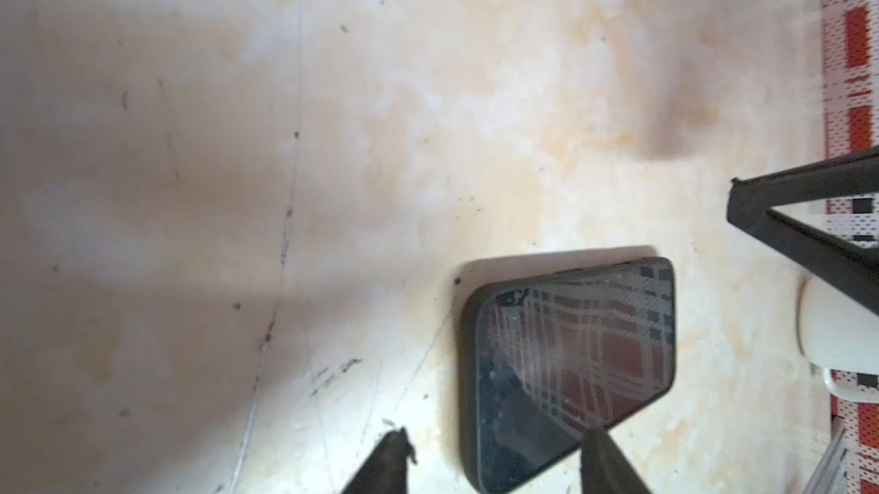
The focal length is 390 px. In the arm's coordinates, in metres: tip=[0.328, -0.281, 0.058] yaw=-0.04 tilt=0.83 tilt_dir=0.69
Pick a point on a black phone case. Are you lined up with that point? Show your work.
Black phone case: at (507, 286)
Going straight down, the gripper lands at: (396, 395)
Error right in the image ≈ 0.042 m
Error up in the image ≈ 0.032 m
Image right, in the arm's axes = (cos(yaw), sin(yaw)) = (cos(-0.04), sin(-0.04)) = (0.999, -0.040)
Image up, in the arm's axes = (-sin(yaw), cos(yaw)) = (0.040, 0.999)
Move = error right × image right + error up × image up = 0.042 × (0.999, -0.040) + 0.032 × (0.040, 0.999) = (0.043, 0.030) m
Goal = tip + move = (0.328, -0.281) + (0.043, 0.030) = (0.371, -0.251) m
Length of the move = √(0.043² + 0.030²) = 0.052 m
Lined up (within 0.02 m)? 0.052 ≥ 0.02, so no
